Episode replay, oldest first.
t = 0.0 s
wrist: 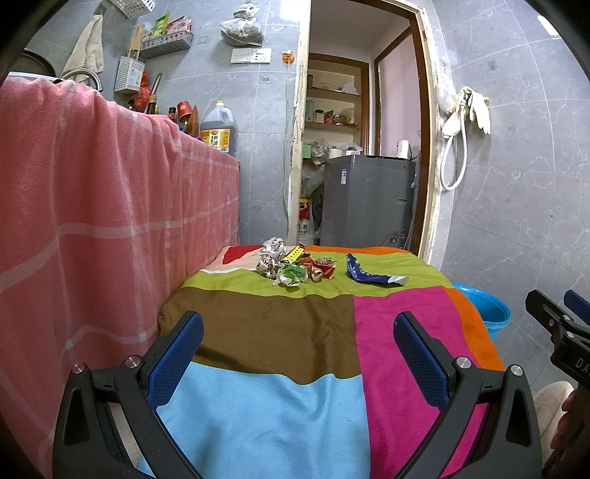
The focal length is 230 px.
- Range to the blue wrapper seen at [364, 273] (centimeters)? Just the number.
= 43.3
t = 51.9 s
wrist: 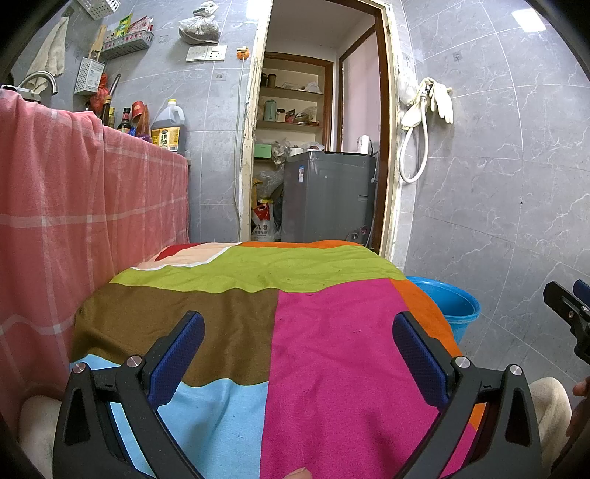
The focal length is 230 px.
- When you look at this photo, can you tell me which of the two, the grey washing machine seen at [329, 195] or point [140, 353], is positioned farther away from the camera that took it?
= grey washing machine seen at [329, 195]
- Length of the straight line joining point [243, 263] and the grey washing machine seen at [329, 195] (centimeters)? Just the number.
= 103.6
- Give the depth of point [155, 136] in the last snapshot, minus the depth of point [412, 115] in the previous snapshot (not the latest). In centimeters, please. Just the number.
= -63.6
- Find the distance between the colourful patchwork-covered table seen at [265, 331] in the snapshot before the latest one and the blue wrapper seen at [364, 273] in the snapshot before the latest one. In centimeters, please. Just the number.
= 25.6
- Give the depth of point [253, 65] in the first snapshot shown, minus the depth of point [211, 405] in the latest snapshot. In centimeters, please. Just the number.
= 58.4
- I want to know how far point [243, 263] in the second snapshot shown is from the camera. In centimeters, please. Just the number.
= 40.9
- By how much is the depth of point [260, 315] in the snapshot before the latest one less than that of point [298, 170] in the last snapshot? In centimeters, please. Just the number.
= 111.3
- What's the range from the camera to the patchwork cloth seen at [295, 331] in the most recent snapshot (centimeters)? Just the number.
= 22.3
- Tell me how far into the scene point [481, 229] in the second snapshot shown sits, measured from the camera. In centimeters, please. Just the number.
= 65.3
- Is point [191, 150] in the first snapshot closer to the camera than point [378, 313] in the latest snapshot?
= no
